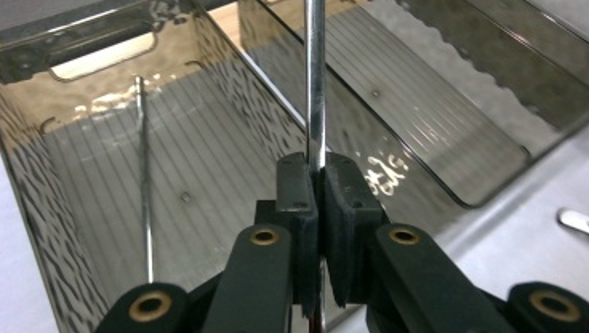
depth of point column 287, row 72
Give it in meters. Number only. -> 0.292
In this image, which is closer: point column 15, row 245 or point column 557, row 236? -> point column 15, row 245
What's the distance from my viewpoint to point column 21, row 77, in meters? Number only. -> 0.248
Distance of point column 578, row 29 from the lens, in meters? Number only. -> 0.400
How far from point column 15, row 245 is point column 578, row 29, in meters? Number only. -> 0.583
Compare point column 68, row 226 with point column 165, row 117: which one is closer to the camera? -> point column 68, row 226
